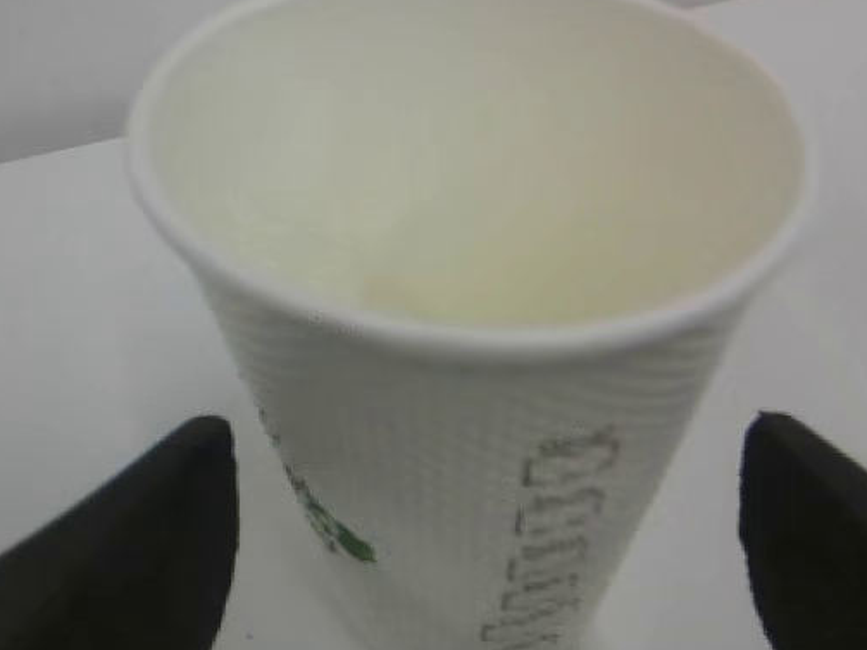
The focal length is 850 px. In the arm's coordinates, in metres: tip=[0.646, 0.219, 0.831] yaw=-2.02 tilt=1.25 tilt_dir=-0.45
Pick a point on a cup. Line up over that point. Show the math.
Cup: pixel (480, 206)
Where the gripper would land: (482, 612)
Gap right in the picture: about -0.002 m
Gap up in the picture: about 0.064 m
Picture right, in the arm's axes = (cos(yaw), sin(yaw)) = (cos(-2.02), sin(-2.02)) = (-0.434, -0.901)
Picture up, in the arm's axes = (-sin(yaw), cos(yaw)) = (0.901, -0.434)
Move = gap right * picture right + gap up * picture up = -0.002 * (-0.434, -0.901) + 0.064 * (0.901, -0.434) = (0.059, -0.026) m
Target = tip + move = (0.646, 0.219) + (0.059, -0.026) = (0.705, 0.193) m
Length of the move = sqrt(0.059^2 + (-0.026)^2) = 0.064 m
Lined up already (within 0.02 m)? 0.064 >= 0.02, so no
